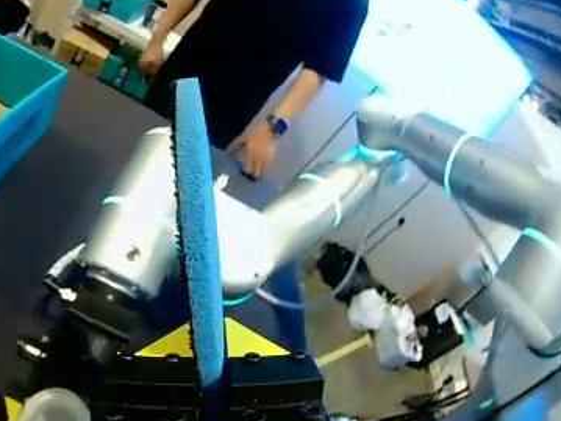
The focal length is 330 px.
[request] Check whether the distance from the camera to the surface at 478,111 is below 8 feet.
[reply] Yes.
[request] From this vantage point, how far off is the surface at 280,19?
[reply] Around 2.8 feet.
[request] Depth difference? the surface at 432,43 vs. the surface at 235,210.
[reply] Around 2.9 feet.
